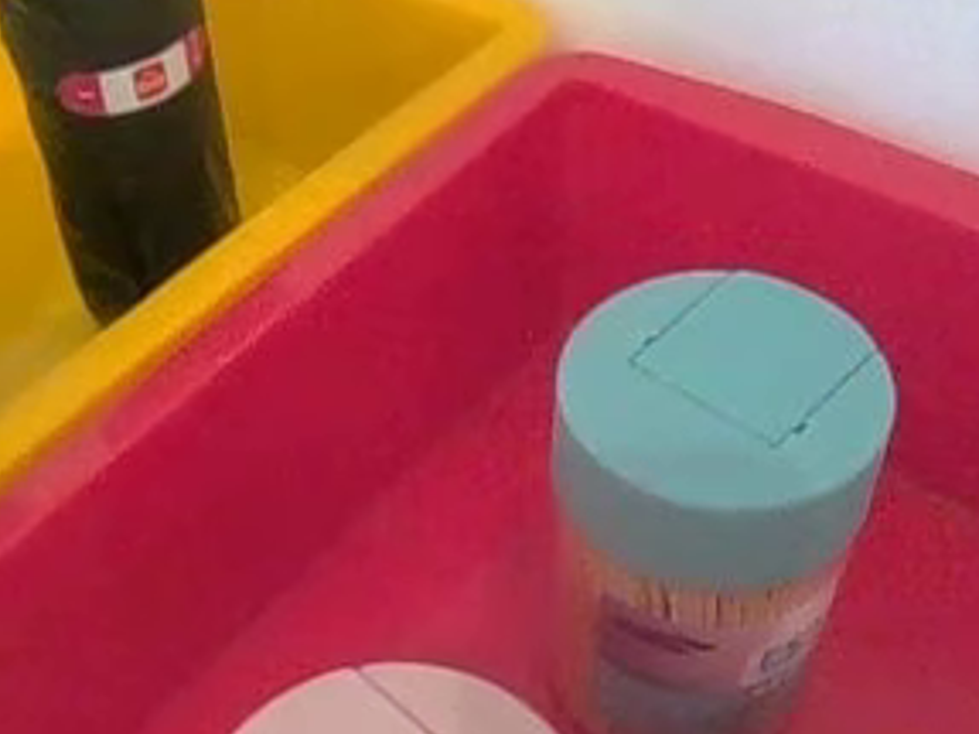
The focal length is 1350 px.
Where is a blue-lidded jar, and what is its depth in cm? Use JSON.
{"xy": [721, 428], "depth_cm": 19.2}
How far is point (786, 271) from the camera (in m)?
0.266
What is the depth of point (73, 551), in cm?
22.0
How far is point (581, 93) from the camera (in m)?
0.273
